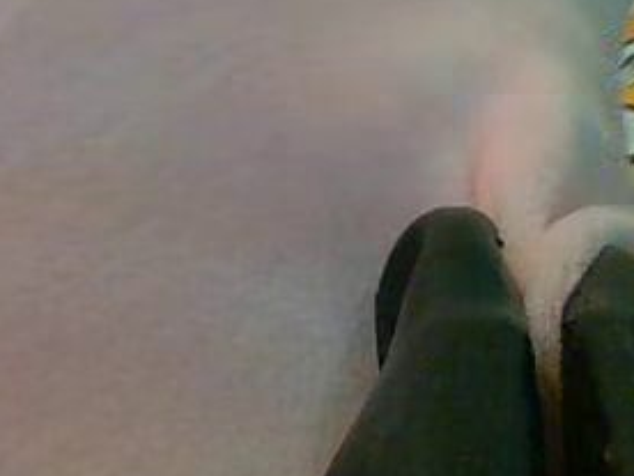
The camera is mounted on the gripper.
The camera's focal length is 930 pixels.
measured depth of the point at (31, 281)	0.10 meters
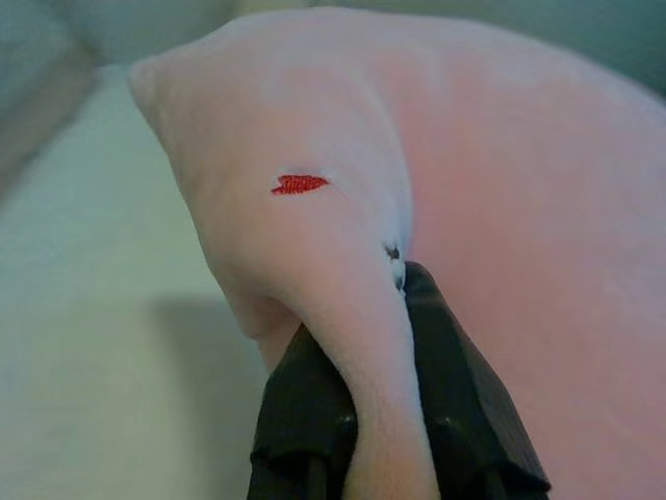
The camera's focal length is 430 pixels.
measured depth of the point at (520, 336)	0.10 meters
